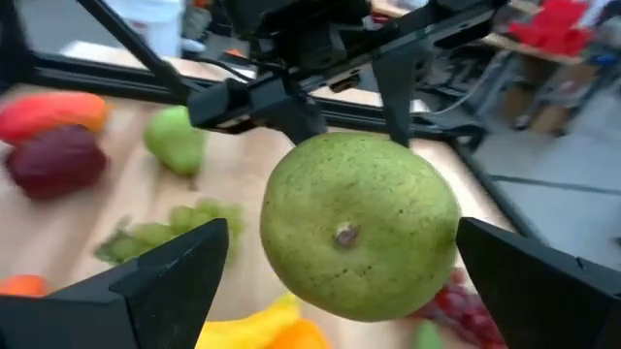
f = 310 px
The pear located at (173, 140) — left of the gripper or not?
Yes.
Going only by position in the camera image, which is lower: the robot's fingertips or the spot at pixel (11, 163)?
The robot's fingertips.
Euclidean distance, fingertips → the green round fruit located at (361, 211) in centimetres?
0.9 cm.
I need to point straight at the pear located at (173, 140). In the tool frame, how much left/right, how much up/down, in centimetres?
Left by 17.3 cm and down by 3.3 cm.
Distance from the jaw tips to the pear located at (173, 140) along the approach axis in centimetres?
26.1 cm.
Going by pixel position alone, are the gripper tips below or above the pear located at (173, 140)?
Below.
